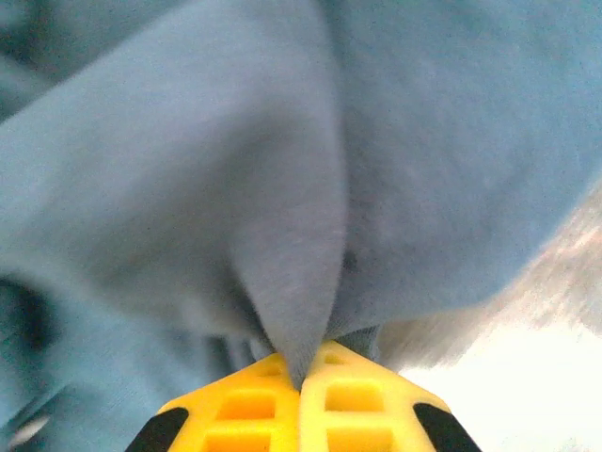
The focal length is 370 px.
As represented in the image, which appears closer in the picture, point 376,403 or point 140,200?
point 376,403

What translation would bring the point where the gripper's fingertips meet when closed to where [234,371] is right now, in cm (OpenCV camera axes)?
(-2.1, 1.2, 2.5)

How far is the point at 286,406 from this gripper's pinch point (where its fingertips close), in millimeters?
29

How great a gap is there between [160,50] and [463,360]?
0.12m

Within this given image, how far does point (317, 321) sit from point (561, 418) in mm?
74

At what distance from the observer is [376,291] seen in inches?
3.96

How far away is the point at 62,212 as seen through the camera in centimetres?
10.8

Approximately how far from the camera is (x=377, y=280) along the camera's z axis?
3.96 inches

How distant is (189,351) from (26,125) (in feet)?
0.28

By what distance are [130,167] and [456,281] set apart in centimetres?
9.5

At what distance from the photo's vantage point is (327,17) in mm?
95

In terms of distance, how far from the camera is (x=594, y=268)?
9.3 cm

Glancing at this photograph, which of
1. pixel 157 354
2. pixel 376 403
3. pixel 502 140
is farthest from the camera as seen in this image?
pixel 157 354

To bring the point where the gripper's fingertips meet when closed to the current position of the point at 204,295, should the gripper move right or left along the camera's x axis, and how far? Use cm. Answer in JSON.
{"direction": "left", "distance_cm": 2.8}

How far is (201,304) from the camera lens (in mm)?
111

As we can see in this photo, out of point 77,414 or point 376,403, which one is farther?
point 77,414

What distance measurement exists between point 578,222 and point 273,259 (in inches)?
3.07

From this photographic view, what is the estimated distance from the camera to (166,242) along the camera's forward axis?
10.7 centimetres

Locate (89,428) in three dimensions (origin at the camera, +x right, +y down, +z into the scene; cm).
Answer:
(-7.6, 7.4, 13.4)

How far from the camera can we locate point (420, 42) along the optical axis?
93 millimetres

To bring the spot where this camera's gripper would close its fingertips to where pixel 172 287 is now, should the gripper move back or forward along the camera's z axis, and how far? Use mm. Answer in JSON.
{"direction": "forward", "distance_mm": 19}

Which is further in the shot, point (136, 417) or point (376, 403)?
point (136, 417)

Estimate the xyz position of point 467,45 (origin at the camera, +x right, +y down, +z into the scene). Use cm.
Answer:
(4.3, -4.5, 9.1)

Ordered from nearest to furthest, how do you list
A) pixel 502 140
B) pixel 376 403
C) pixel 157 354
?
pixel 376 403, pixel 502 140, pixel 157 354

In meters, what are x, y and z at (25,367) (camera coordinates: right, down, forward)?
(-0.098, 0.051, 0.133)

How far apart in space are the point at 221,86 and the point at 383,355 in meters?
0.09

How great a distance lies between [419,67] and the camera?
3.71 inches
